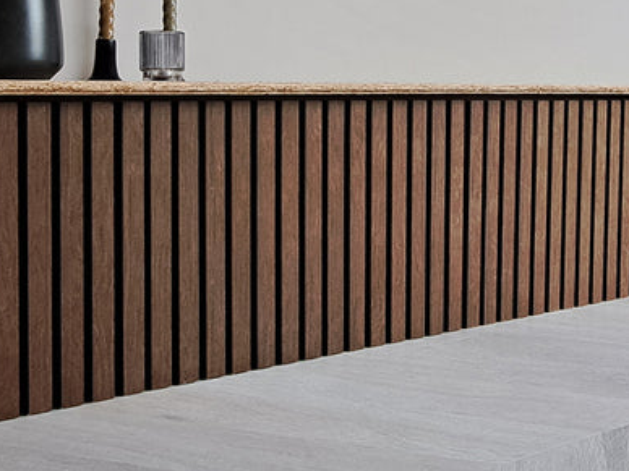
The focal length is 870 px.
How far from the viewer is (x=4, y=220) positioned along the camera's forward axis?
120cm

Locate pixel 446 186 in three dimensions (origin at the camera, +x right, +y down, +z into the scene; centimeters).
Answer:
(25, -9, 162)

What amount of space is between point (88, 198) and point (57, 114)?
0.42ft

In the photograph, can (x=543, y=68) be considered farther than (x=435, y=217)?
Yes

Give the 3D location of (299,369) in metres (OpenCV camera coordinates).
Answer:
(-0.02, 0.21, 1.42)

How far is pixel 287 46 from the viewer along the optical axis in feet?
5.98

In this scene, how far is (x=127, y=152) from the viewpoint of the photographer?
1275 millimetres

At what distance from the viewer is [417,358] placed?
1.47 metres

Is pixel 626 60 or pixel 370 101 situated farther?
pixel 626 60

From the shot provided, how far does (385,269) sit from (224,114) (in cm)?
42

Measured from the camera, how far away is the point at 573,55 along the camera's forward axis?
2242mm

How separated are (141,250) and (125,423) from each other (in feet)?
0.83

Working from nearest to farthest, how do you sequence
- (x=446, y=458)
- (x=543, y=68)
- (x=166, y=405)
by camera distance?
(x=446, y=458)
(x=166, y=405)
(x=543, y=68)

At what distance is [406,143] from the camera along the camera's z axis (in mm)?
1553

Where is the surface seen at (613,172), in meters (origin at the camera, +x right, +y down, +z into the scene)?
(0.66, -0.14, 1.87)

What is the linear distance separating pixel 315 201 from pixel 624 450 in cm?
64

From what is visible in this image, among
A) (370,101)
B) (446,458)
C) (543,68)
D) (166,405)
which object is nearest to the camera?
(446,458)

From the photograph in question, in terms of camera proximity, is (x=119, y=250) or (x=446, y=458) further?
(x=119, y=250)

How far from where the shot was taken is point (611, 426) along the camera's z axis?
3.66ft

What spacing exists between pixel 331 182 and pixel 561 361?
18.8 inches

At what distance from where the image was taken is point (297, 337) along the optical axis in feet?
4.81

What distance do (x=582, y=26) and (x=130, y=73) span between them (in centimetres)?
125

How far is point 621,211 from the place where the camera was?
1890 millimetres
